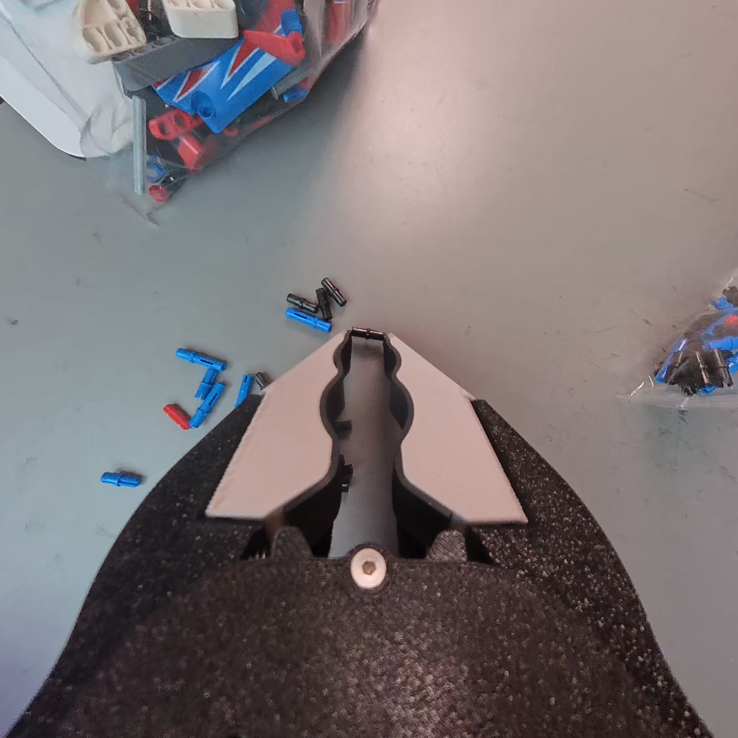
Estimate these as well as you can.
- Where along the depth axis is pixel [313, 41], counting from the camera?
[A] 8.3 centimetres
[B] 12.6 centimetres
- B
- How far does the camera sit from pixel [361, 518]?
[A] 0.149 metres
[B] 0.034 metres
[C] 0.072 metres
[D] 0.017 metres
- A
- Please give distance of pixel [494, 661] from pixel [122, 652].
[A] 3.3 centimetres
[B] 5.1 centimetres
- B
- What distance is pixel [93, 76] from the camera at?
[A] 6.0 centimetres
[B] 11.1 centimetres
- B
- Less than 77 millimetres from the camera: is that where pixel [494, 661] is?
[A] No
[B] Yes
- B
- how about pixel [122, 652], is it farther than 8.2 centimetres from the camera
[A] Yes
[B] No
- B
